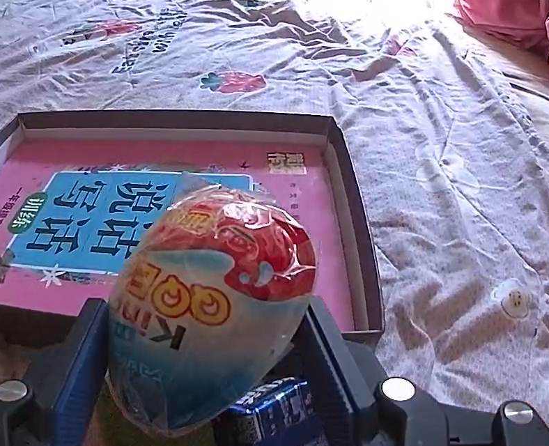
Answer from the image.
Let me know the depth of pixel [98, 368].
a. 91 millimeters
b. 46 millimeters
a
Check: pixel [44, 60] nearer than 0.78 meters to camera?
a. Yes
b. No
a
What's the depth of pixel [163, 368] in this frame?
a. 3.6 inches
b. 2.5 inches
a
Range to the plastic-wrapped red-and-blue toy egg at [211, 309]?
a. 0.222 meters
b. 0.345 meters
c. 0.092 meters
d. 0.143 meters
c
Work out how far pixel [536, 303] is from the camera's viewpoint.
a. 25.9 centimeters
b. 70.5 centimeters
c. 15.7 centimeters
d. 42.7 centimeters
a
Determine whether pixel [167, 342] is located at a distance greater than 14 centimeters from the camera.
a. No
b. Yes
a
